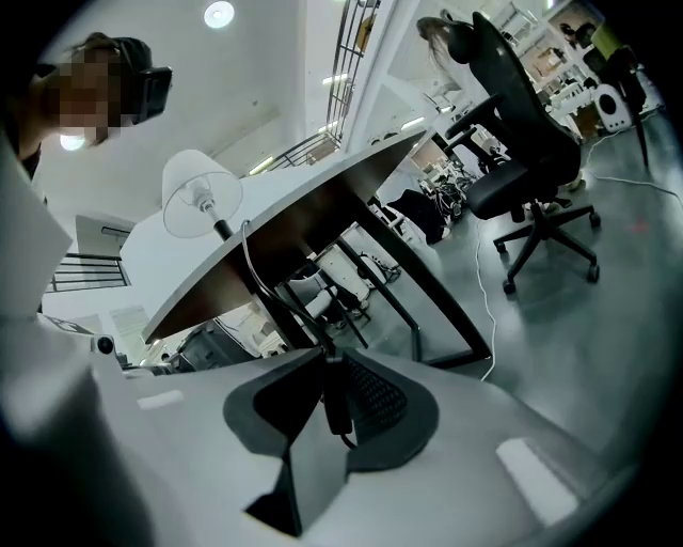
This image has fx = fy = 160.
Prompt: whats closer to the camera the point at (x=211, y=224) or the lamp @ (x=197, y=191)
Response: lamp @ (x=197, y=191)

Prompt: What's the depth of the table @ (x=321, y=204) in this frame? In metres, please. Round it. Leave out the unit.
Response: 0.3

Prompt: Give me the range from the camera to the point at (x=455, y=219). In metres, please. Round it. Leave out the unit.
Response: 1.7

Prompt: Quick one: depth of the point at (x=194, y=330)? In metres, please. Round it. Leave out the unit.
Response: 1.4

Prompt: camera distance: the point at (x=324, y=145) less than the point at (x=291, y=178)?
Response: No

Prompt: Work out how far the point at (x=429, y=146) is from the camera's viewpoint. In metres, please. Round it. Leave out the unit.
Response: 5.2

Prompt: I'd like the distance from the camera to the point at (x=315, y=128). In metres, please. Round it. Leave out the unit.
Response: 4.9

